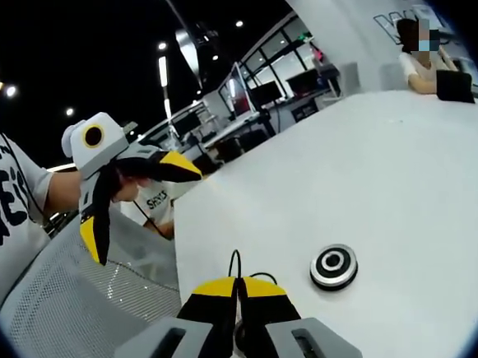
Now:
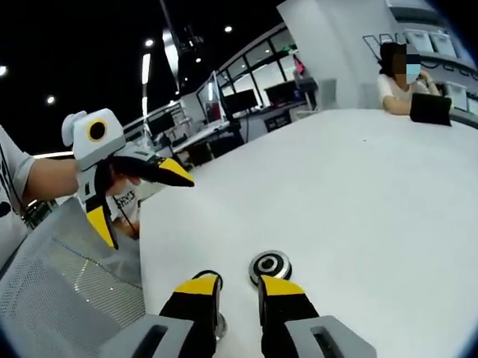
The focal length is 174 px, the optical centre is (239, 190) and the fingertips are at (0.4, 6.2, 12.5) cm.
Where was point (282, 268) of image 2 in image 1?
[349, 266]
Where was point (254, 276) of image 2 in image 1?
[317, 275]
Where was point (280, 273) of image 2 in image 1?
[347, 272]
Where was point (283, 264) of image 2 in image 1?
[350, 261]
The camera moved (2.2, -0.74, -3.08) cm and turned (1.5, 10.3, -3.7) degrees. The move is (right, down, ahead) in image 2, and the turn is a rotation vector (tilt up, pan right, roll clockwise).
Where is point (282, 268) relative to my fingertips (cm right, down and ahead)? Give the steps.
Match in image 1: (349, 266)
Lens distortion: too large to triangulate
Depth by eye ≈ 15.2 cm
Right of the camera ≈ 4.1 cm
Down from the camera ≈ 7.5 cm
Offset = (right, down, depth) - fingertips = (4.1, 7.5, 15.2) - (0.4, 6.2, 12.5) = (3.7, 1.3, 2.7) cm
Between the fingers? no
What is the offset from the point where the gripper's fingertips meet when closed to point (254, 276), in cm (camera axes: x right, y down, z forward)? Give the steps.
Match in image 1: (317, 275)
Lens distortion: too large to triangulate
Depth by eye ≈ 15.6 cm
Right of the camera ≈ 1.5 cm
Down from the camera ≈ 8.5 cm
Offset = (right, down, depth) - fingertips = (1.5, 8.5, 15.6) - (0.4, 6.2, 12.5) = (1.1, 2.3, 3.1) cm
Between the fingers? no
